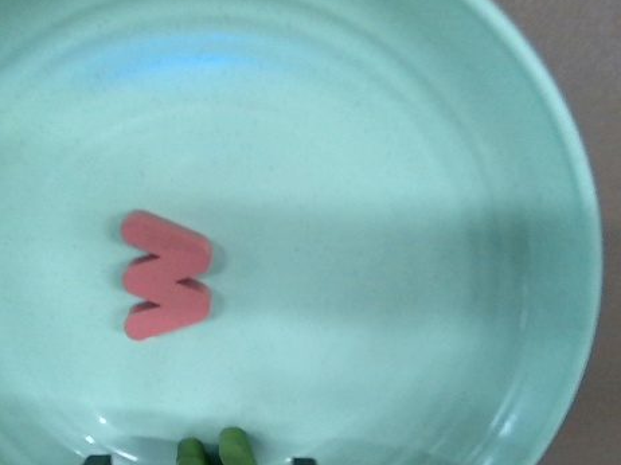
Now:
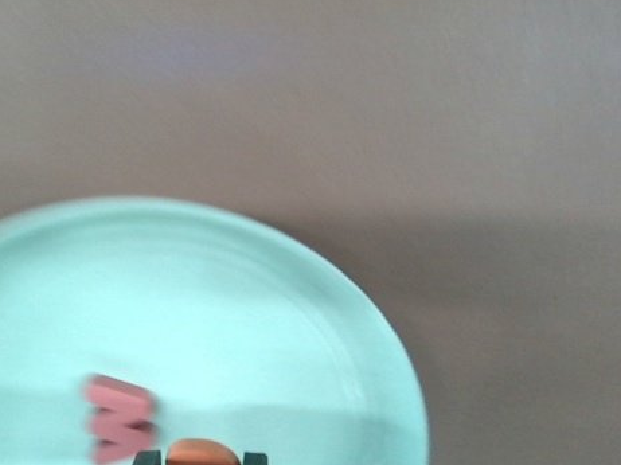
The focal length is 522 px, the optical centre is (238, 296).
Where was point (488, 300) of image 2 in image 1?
out of view
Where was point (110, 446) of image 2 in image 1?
[154, 311]
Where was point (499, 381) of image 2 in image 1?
out of view
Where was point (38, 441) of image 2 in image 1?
[58, 302]
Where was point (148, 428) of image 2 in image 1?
[206, 290]
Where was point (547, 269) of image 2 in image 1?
out of view
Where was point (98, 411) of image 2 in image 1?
[140, 264]
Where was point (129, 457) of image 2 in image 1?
[174, 333]
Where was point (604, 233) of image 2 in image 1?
out of view
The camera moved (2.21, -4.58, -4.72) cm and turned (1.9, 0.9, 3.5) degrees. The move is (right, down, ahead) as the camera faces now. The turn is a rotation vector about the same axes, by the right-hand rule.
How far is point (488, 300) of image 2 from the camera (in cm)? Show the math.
Match in image 1: out of view, so can't triangulate
Depth by eye ≈ 19.2 cm
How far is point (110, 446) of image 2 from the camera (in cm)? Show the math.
Match in image 1: (154, 311)
Lens distortion: small
Corrected for the turn = (154, 311) rotated by (-1.9, -0.9, -3.5) degrees = (147, 334)
Disparity in y = 334 - 446 = -112 px
Pixels from centre = 334 - 296 = 38 px
Depth = (focal length × move down - pixels from centre × move ahead) / disparity = (522 × (-4.58) - 38 × (-4.72)) / (-112) = (-2390.76 - (-179.36)) / (-112) = -2211.4 / (-112) = 19.7 cm
